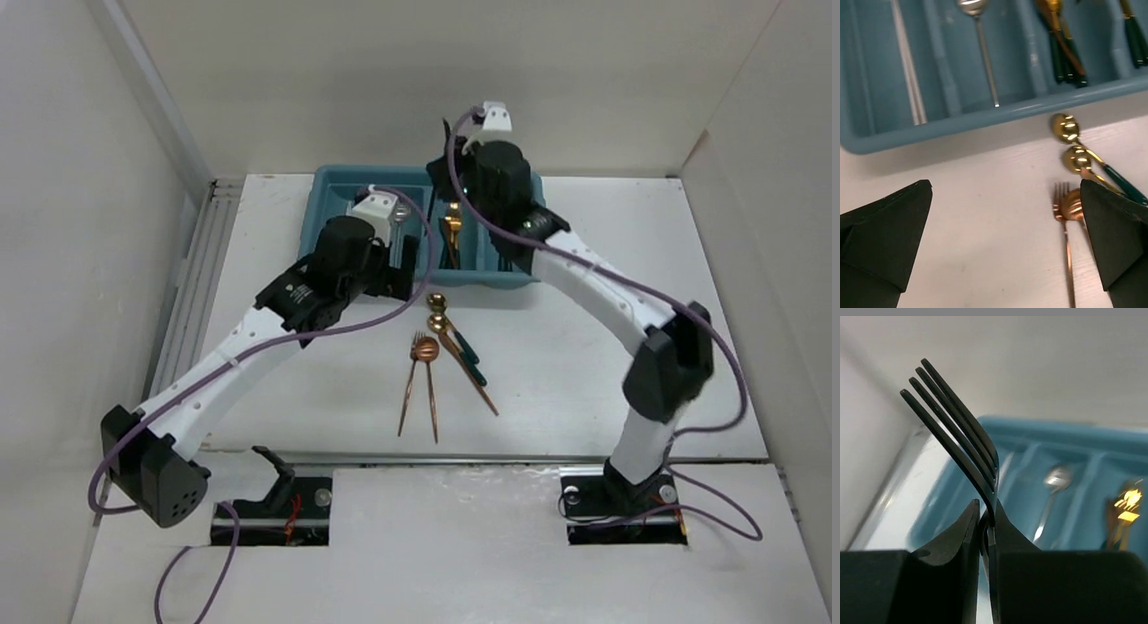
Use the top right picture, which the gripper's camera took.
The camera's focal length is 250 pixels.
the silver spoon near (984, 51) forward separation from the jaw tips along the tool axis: 29.4 cm.
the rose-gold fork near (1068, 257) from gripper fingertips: 26.1 cm.
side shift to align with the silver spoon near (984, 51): 4.0 cm to the left.
